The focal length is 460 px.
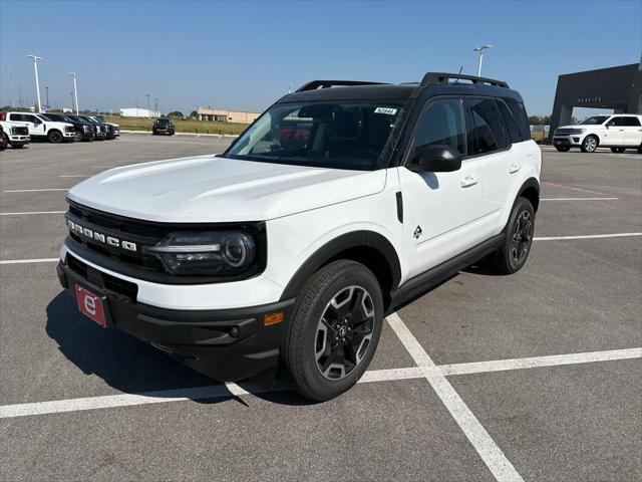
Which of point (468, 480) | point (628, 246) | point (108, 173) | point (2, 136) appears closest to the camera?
point (468, 480)

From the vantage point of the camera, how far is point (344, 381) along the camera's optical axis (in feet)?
9.22

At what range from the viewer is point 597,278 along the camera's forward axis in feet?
16.7

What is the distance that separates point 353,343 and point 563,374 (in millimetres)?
1502

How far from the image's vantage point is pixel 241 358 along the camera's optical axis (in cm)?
226

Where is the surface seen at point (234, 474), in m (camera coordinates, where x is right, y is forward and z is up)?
(-0.42, 2.23, -1.13)

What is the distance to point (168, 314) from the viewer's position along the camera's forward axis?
217 centimetres

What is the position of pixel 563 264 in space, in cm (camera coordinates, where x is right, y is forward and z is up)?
(293, 556, -28)

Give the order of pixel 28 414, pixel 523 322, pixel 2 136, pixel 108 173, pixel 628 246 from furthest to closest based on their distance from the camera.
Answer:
pixel 2 136 → pixel 628 246 → pixel 523 322 → pixel 108 173 → pixel 28 414

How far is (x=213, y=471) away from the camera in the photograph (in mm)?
2252

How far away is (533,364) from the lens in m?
3.27

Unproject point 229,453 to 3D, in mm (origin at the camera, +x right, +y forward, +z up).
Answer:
(-473, 2371, -1093)

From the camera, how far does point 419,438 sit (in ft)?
8.18

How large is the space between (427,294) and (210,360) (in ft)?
9.02

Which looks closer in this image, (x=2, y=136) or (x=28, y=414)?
(x=28, y=414)

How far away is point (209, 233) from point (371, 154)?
4.52ft

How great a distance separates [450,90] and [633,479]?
277cm

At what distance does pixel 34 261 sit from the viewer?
533cm

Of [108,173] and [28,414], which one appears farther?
[108,173]

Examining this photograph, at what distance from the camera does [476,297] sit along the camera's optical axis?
4.46 m

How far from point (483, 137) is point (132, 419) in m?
3.52

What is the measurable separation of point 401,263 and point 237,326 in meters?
1.32

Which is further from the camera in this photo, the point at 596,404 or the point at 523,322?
the point at 523,322
